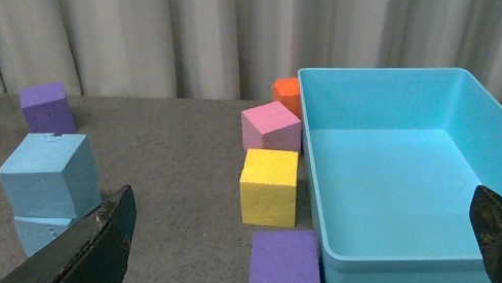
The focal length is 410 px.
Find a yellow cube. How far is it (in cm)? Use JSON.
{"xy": [268, 177], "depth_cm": 43.5}
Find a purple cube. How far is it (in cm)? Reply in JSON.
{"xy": [284, 270], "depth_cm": 34.2}
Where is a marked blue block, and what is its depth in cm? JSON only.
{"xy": [49, 176], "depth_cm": 37.4}
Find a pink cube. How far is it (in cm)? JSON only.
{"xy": [271, 128], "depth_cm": 52.2}
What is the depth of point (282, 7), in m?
0.650
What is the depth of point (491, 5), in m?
0.650
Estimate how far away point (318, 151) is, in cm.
57.8
